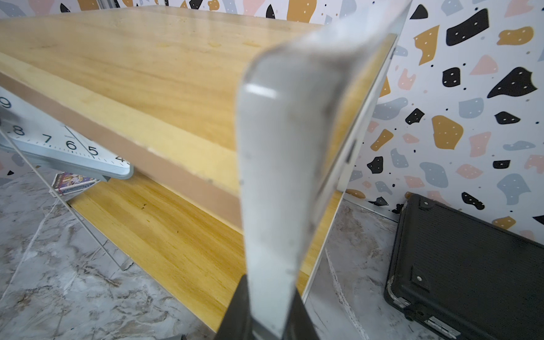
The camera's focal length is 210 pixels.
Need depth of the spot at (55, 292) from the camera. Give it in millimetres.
323 millimetres.
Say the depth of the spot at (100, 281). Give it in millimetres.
338 millimetres.
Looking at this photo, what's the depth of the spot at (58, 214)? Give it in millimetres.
423 millimetres.
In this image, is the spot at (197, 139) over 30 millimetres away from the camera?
Yes.
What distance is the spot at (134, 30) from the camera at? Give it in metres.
0.147 metres.
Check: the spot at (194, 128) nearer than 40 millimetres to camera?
No.
